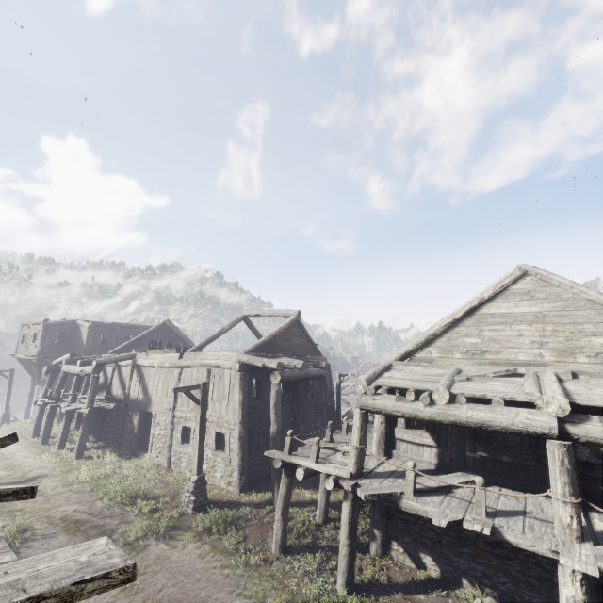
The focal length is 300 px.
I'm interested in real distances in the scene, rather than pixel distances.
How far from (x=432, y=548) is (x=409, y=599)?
1476 millimetres

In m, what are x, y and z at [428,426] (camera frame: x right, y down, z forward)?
(4.03, 3.97, 9.59)

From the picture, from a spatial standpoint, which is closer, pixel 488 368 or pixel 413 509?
pixel 413 509

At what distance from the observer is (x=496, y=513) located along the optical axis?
22.0ft

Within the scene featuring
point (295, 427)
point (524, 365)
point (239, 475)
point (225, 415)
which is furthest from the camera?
point (295, 427)

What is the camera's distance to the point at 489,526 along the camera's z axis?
619 centimetres

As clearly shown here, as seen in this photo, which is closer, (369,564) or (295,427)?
(369,564)

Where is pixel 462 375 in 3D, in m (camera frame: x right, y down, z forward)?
(4.59, 2.11, 8.62)

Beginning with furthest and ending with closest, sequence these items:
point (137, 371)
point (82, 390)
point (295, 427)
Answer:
point (82, 390)
point (137, 371)
point (295, 427)

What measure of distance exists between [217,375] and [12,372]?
2355cm

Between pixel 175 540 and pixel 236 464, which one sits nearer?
pixel 175 540

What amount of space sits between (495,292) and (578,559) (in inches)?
253

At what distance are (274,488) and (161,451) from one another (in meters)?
7.68

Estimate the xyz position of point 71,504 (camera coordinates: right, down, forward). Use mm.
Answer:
(-8876, 7823, 11617)

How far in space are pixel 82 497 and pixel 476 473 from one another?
14498mm

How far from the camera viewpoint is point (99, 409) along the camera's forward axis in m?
20.5

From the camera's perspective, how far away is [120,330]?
28.0m

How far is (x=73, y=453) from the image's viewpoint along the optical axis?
16.7 meters

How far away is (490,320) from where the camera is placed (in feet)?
31.0

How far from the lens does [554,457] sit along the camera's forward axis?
6.12 m

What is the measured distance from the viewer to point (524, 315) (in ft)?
29.3

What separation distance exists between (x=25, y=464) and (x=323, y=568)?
16070mm

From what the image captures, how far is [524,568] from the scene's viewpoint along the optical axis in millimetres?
7570
